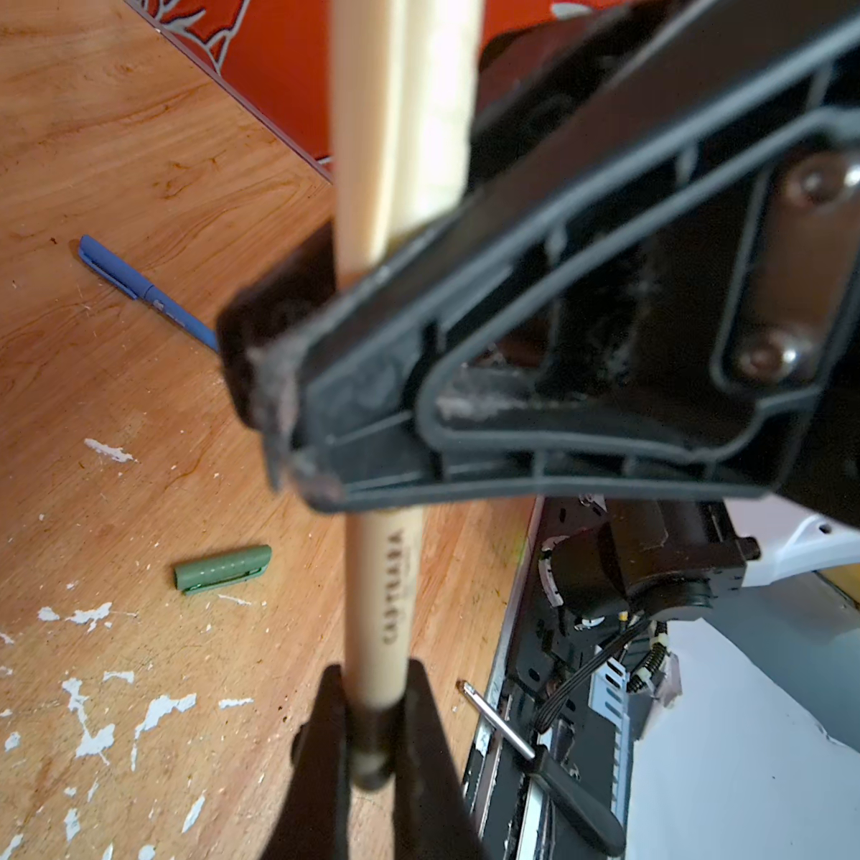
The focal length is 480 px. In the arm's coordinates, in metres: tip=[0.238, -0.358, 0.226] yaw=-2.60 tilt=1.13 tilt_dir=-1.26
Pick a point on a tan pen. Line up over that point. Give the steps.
Tan pen: pixel (382, 595)
Spot straight below the gripper: (182, 746)
Error right in the image ≈ -0.014 m, ignoring height (the point only appears right of the landing spot because of the viewpoint)
Error up in the image ≈ 0.006 m
Image right, in the arm's axes = (cos(yaw), sin(yaw)) = (cos(-2.60), sin(-2.60)) = (-0.857, -0.516)
Image up, in the arm's axes = (-sin(yaw), cos(yaw)) = (0.516, -0.857)
Move = error right × image right + error up × image up = -0.014 × (-0.857, -0.516) + 0.006 × (0.516, -0.857) = (0.015, 0.002) m
Target = tip + move = (0.238, -0.358) + (0.015, 0.002) = (0.253, -0.356) m
Distance to move = √(0.015² + 0.002²) = 0.015 m
Lined up before moving (within 0.02 m)? 0.015 < 0.02, so yes
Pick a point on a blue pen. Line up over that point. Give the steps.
Blue pen: pixel (142, 288)
Spot straight below the gripper: (182, 746)
Error right in the image ≈ -0.084 m
Error up in the image ≈ 0.263 m
Image right, in the arm's axes = (cos(yaw), sin(yaw)) = (cos(-2.60), sin(-2.60)) = (-0.857, -0.516)
Image up, in the arm's axes = (-sin(yaw), cos(yaw)) = (0.516, -0.857)
Move = error right × image right + error up × image up = -0.084 × (-0.857, -0.516) + 0.263 × (0.516, -0.857) = (0.208, -0.182) m
Target = tip + move = (0.238, -0.358) + (0.208, -0.182) = (0.446, -0.540) m
Distance to move = √(0.208² + (-0.182)²) = 0.276 m
Lined up before moving (within 0.02 m)? 0.276 ≥ 0.02, so no
